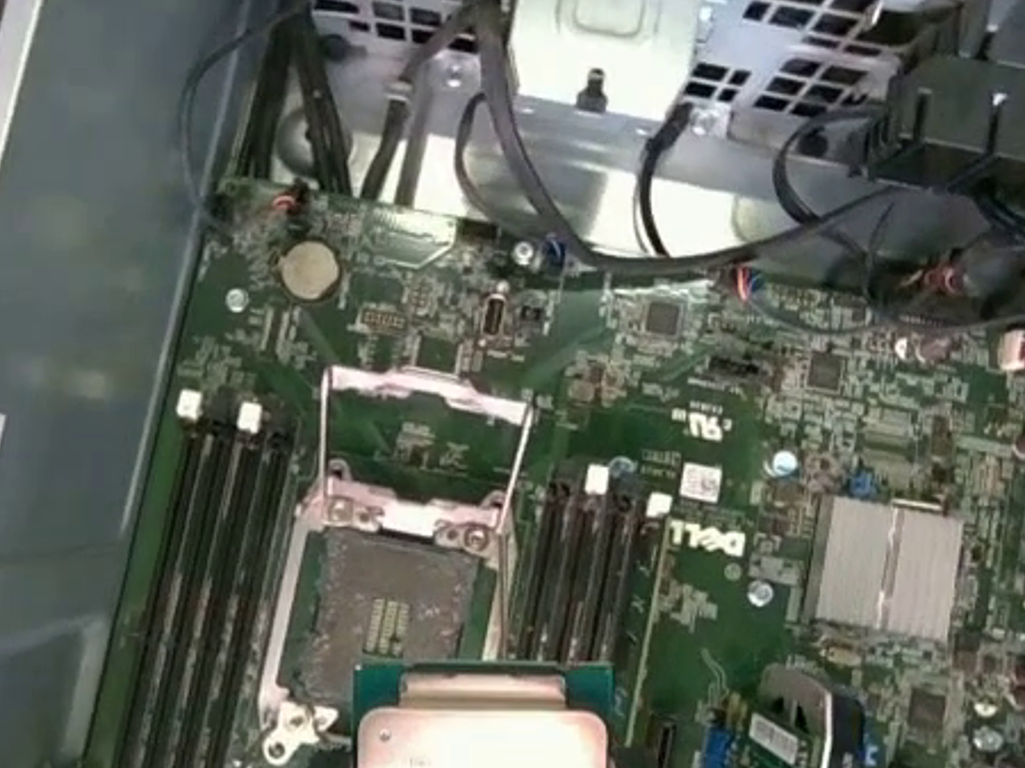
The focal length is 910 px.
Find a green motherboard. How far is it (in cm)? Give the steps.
Pixel: (768, 518)
Edges: (141, 507), (1011, 666)
Apparent size = sqrt((1011 - 141)^2 + (666 - 507)^2) = 884 px
True size: about 29.8 cm
Distance from the camera = focal length * true size / apparent size = 910 * 29.8 / 884 = 30.7 cm
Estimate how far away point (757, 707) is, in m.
0.273
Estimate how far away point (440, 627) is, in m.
0.301
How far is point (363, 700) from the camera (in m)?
0.154
